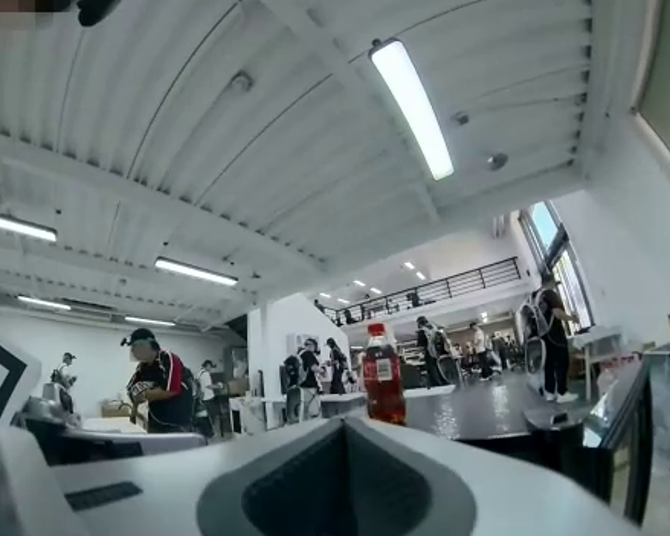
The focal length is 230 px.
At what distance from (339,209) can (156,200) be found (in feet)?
6.204

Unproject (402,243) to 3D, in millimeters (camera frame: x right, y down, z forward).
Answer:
(883, -335, 3003)

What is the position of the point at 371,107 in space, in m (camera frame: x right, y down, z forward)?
(0.247, -1.138, 1.494)

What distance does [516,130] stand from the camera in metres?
1.668

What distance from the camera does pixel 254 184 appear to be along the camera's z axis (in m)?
2.116

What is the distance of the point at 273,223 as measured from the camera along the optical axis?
2689mm

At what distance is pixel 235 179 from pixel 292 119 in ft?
2.540

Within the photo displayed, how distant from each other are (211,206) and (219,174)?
463mm

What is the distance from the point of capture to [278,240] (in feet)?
9.871

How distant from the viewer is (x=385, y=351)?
0.344 meters

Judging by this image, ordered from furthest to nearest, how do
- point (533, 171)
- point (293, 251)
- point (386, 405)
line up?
point (293, 251) → point (533, 171) → point (386, 405)

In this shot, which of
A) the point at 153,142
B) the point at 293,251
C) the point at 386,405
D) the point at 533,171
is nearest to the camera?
the point at 386,405

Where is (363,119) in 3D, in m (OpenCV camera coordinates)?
(0.213, -1.148, 1.664)

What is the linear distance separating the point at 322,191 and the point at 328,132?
673 millimetres

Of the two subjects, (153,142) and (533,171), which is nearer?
(153,142)

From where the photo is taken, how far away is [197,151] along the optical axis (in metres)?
1.677

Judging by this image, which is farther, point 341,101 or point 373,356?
point 341,101

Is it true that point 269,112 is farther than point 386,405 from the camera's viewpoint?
Yes

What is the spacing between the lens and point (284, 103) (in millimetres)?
1475

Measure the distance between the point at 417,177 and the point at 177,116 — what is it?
79.46 inches

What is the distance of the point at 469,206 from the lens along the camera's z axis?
254.5cm

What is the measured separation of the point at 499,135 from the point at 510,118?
7.64 inches

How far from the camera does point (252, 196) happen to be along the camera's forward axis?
7.383ft
